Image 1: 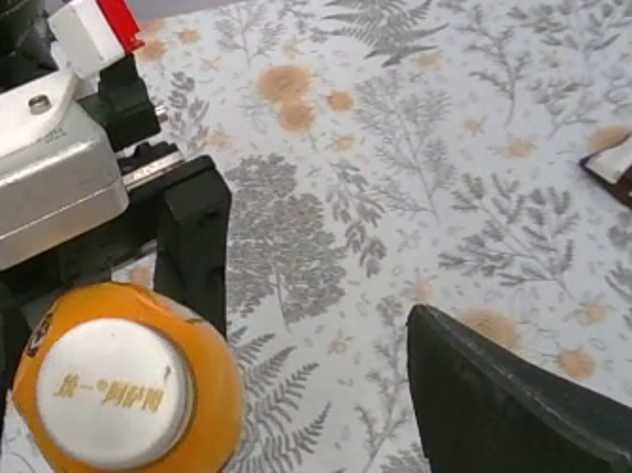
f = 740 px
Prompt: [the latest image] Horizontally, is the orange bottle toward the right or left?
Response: left

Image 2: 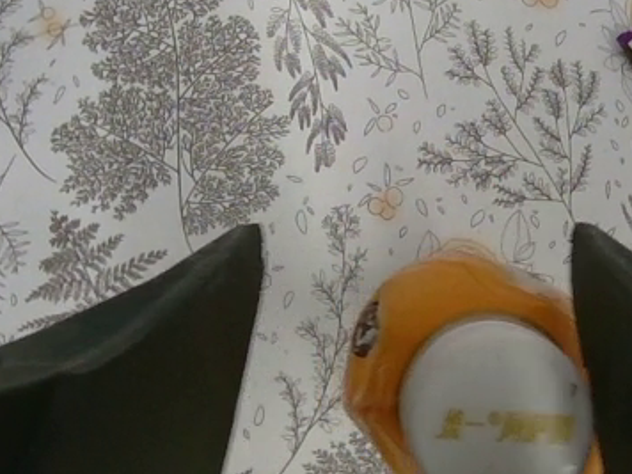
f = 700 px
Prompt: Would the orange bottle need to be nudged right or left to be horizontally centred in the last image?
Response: left

